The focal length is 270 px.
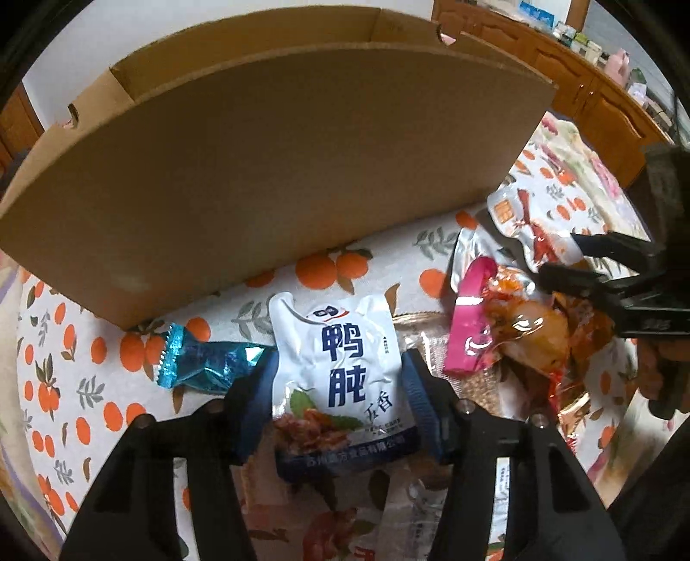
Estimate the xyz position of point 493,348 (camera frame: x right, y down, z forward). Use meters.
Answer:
(0.075, 0.031, 0.115)

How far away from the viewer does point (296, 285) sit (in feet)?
0.52

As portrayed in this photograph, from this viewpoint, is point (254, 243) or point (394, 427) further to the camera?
point (254, 243)

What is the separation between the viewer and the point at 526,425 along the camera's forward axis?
62 millimetres

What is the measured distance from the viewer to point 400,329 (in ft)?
0.49

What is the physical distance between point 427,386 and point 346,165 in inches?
3.66

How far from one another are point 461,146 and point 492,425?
131 mm

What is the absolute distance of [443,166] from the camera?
0.429 feet

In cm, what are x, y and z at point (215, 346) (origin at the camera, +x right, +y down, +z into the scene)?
(-6.6, 3.1, 12.5)

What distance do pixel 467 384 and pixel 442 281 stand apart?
0.07m

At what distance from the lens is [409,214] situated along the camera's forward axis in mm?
167

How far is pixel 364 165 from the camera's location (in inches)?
4.22

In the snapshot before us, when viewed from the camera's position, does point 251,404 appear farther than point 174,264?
No

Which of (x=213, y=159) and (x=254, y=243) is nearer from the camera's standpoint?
(x=213, y=159)

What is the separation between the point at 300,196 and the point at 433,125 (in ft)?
0.22

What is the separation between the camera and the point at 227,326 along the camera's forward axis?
0.14m

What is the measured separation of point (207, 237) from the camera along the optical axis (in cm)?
10.5

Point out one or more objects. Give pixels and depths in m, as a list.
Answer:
- cardboard box (276, 173): 0.091 m
- white duck-gizzard pouch (341, 367): 0.106 m
